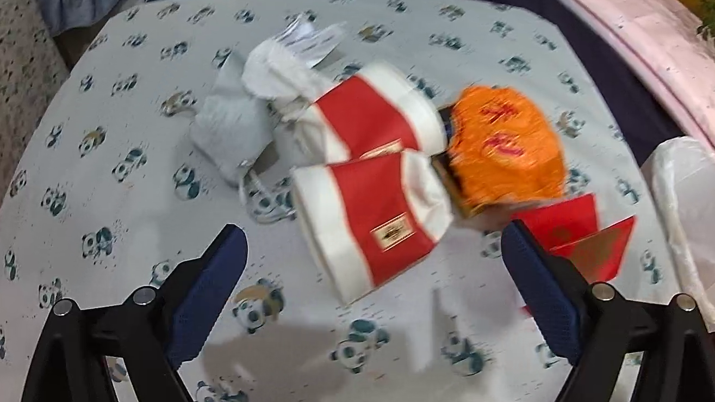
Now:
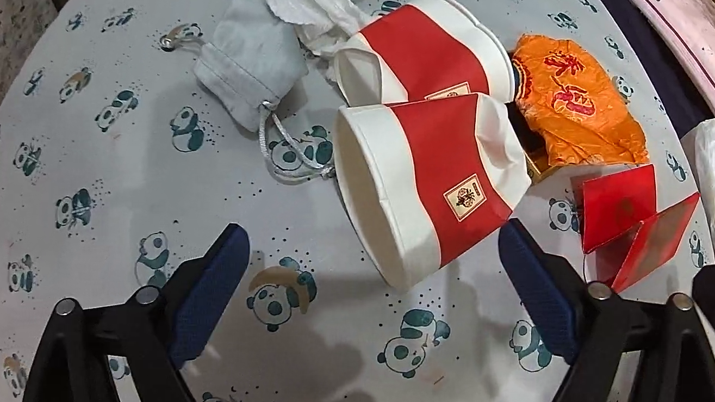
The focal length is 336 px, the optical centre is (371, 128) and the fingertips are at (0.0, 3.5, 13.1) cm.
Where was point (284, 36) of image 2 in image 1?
[257, 109]
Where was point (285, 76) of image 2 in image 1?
[258, 142]
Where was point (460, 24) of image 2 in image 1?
[396, 92]
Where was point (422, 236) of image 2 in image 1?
[354, 264]
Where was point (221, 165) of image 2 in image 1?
[213, 209]
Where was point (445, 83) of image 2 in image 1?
[380, 142]
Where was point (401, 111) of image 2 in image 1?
[337, 170]
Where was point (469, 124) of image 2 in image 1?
[395, 176]
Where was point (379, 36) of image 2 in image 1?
[330, 105]
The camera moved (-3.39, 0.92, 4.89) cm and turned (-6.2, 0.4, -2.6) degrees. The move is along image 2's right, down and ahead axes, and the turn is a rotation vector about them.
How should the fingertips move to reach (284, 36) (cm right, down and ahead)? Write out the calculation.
In image 1: (257, 109)
Lens distortion: too large to triangulate
Depth by eye ≈ 18.0 cm
Right of the camera ≈ -5.0 cm
Down from the camera ≈ -5.2 cm
Offset = (right, down, depth) - fingertips = (-5.0, -5.2, 18.0) - (0.0, 3.5, 13.1) = (-5.0, -8.7, 4.9) cm
Between the fingers? no
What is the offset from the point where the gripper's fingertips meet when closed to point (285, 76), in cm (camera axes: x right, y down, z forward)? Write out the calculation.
In image 1: (258, 142)
Lens distortion: too large to triangulate
Depth by eye ≈ 17.1 cm
Right of the camera = (x - centre x) × depth / focal length = (285 - 371) × 17.1 / 336 = -4.4 cm
Down from the camera = (y - centre y) × depth / focal length = (76 - 128) × 17.1 / 336 = -2.6 cm
Offset = (right, down, depth) - fingertips = (-4.4, -2.6, 17.1) - (0.0, 3.5, 13.1) = (-4.4, -6.1, 4.0) cm
Between the fingers? no
